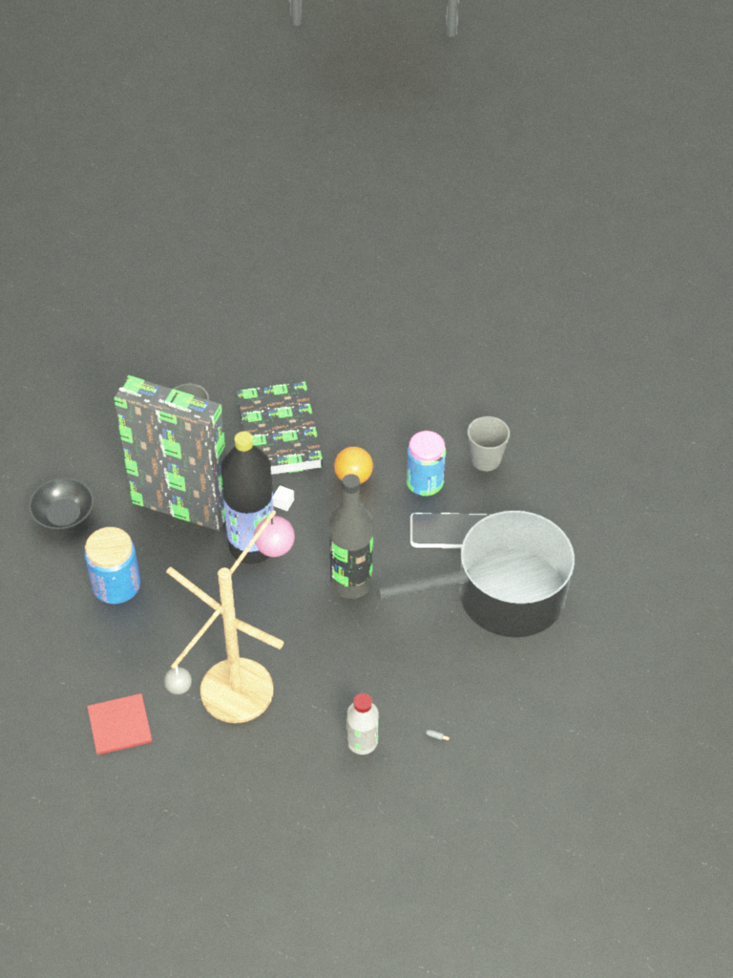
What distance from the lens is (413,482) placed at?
3096 mm

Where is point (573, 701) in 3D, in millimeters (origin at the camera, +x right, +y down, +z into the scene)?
(360, 369, 2848)

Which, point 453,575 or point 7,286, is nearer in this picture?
point 453,575

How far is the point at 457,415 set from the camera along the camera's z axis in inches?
127.65

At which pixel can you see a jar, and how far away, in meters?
(426, 463), 3.041 meters

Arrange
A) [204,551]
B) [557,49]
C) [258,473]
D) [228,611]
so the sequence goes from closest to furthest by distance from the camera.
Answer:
[228,611] → [258,473] → [204,551] → [557,49]

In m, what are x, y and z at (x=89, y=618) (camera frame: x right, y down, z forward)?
(-0.499, 0.233, 2.945)

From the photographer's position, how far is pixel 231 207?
3603 millimetres

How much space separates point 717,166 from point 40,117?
1553mm

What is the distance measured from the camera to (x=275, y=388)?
3247mm

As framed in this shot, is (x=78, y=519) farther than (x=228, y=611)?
Yes

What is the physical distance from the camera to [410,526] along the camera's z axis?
3.07 metres

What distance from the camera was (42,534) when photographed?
3.06 metres

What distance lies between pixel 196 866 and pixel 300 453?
85.3cm

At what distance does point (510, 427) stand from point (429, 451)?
257 mm

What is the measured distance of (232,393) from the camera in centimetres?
327.4

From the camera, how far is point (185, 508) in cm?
304.9

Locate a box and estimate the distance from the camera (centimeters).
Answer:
(173, 451), 292.0 centimeters

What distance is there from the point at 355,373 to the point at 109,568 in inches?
28.08
